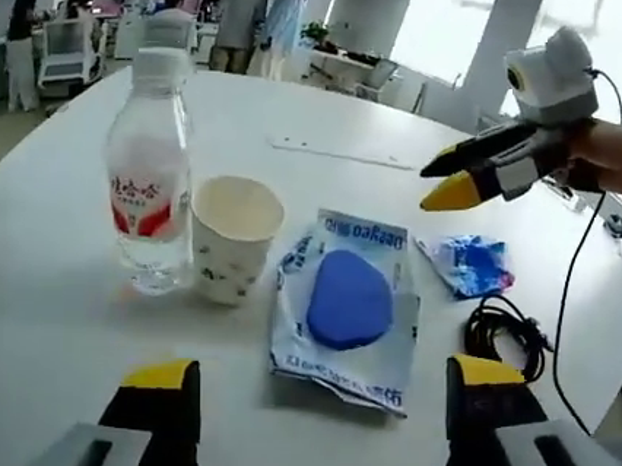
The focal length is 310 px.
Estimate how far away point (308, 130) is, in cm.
61.4
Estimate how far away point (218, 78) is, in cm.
81.2
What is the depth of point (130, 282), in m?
0.21
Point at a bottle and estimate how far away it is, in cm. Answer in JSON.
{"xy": [146, 142], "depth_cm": 14.1}
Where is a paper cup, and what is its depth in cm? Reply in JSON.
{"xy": [237, 214], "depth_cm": 23.5}
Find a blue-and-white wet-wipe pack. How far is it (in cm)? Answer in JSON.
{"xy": [364, 357], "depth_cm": 22.1}
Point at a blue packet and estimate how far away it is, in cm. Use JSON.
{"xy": [470, 262], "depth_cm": 36.7}
